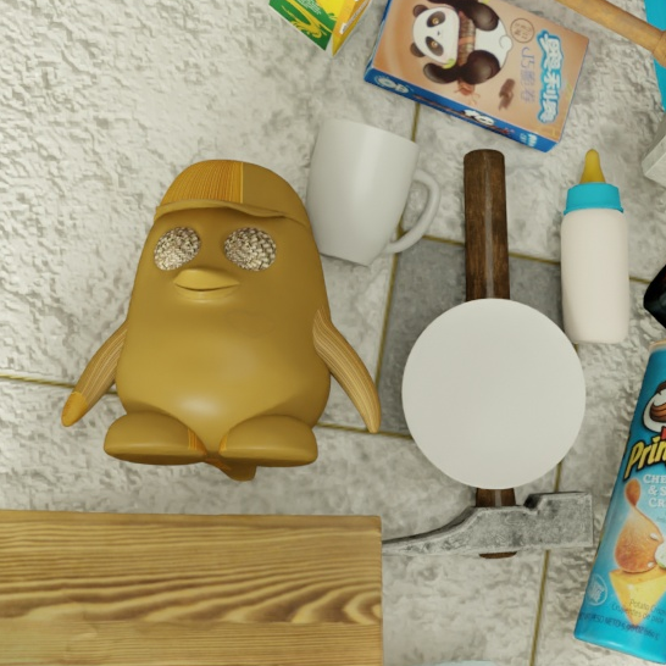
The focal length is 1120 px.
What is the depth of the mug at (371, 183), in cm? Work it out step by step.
Edge pixels: (363, 123), (363, 266)
True size ≈ 10.1 cm
Apparent size = 266 - 123 = 143 px
Depth = focal length × true size / apparent size = 1120 × 10.1 / 143 = 79.1 cm
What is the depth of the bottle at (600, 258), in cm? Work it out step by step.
Edge pixels: (590, 149), (598, 343)
True size ≈ 14.6 cm
Apparent size = √((598 - 590)² + (343 - 149)²) = 194 px
Depth = focal length × true size / apparent size = 1120 × 14.6 / 194 = 84.3 cm
